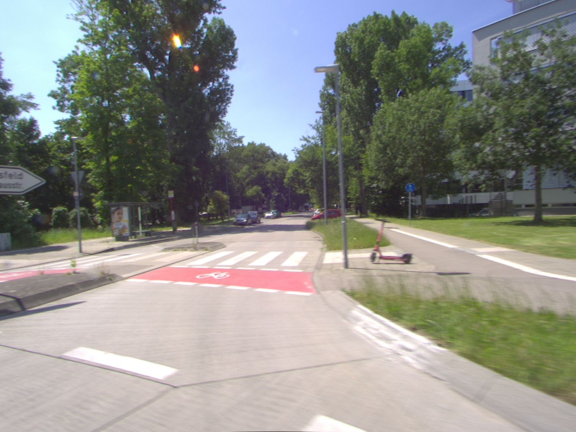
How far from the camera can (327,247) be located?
14618 mm

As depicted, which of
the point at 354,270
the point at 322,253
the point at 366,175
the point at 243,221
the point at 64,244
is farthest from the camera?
the point at 366,175

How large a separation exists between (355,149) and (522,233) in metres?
38.0

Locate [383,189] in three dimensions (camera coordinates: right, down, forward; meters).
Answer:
(11.87, -3.23, 44.94)

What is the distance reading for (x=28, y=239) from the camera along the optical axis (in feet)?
65.4

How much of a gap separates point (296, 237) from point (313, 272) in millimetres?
13469

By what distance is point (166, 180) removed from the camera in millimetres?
33136

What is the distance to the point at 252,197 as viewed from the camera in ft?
248

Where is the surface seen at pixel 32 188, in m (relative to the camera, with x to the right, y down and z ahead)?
(-4.98, -0.52, 6.69)

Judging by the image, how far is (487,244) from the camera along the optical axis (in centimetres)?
1288

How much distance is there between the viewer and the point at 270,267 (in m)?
10.3

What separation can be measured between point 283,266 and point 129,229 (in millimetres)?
15018

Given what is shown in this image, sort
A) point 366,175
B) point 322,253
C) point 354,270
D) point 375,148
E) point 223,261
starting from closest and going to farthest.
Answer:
point 354,270 < point 223,261 < point 322,253 < point 375,148 < point 366,175

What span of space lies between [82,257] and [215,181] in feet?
197

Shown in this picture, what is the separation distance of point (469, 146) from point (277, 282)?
2162 cm

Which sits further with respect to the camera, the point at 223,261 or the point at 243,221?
the point at 243,221

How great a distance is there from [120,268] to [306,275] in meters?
5.42

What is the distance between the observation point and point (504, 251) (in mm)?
10999

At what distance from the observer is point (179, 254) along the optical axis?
521 inches

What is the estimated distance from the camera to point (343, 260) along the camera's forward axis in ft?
36.9

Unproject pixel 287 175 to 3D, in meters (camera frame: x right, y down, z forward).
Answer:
(-0.25, -7.79, 71.31)

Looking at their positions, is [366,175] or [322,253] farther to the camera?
[366,175]
